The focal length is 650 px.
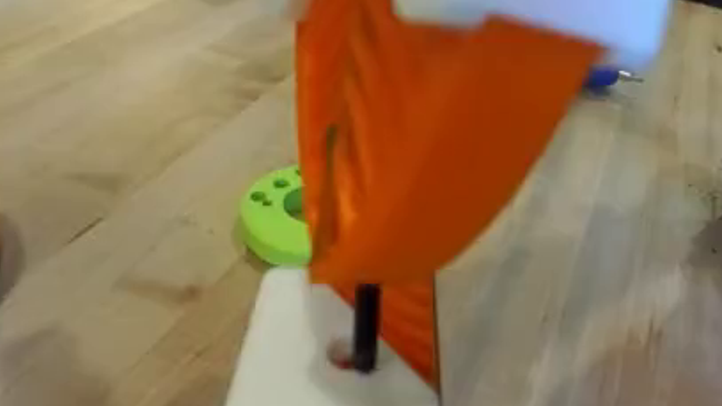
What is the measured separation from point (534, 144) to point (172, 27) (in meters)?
0.602

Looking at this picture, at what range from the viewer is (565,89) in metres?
0.089

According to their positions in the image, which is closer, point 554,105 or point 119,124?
point 554,105

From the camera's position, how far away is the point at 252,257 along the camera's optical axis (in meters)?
0.400

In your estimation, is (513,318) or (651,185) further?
(651,185)

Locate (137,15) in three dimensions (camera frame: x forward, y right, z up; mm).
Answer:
(654, -214, 183)

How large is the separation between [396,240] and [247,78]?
48.7 cm

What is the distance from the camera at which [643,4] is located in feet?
0.272

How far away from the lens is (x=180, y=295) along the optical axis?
374 millimetres

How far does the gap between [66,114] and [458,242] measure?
1.523 ft

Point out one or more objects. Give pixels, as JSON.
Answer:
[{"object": "thin dark screw", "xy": [366, 323]}]

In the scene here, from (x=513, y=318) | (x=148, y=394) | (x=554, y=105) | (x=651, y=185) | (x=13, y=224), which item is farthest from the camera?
(x=651, y=185)

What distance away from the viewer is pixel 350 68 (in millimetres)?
125

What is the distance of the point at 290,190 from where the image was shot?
422 millimetres

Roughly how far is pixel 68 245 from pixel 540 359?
28.0cm

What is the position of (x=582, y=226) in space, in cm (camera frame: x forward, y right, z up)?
(44.8, 15.9, -1.7)

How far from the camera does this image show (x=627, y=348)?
0.362 m

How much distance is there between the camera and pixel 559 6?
0.081 metres
